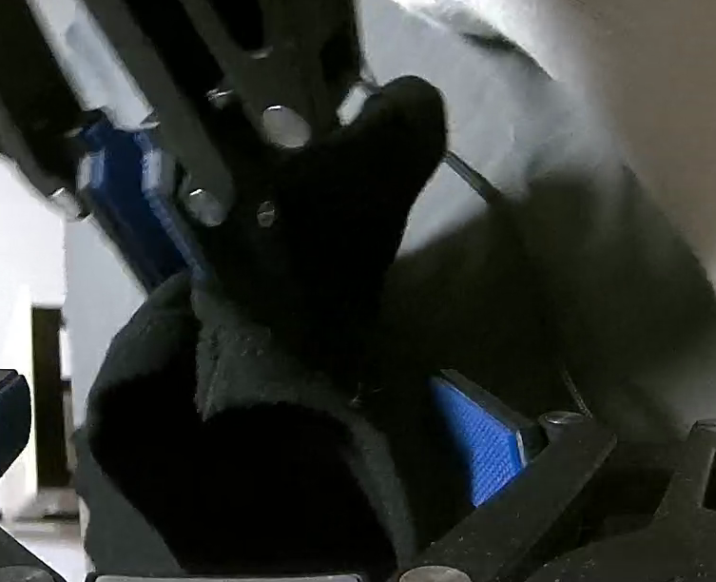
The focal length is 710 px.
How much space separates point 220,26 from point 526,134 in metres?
0.13

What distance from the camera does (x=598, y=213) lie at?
0.597ft

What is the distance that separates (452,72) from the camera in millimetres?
232

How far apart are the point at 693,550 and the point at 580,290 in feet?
0.40

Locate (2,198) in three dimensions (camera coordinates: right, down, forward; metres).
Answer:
(-0.973, -0.245, 1.789)

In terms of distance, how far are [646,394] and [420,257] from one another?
96mm

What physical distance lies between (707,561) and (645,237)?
114 millimetres

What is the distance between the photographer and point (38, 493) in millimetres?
1082

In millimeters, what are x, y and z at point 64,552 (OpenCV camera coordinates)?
(-648, 623, 1483)

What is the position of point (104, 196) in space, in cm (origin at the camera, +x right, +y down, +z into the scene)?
(-5.3, -1.9, 14.2)

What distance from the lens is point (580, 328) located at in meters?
0.18

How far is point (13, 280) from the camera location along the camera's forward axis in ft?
5.60

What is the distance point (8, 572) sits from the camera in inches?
2.49

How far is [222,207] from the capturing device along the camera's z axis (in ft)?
0.41

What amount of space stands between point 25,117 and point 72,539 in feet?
5.32

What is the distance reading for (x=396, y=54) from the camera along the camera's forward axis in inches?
10.18

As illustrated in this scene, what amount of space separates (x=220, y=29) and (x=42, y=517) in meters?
1.59

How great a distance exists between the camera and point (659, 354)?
16.5 centimetres
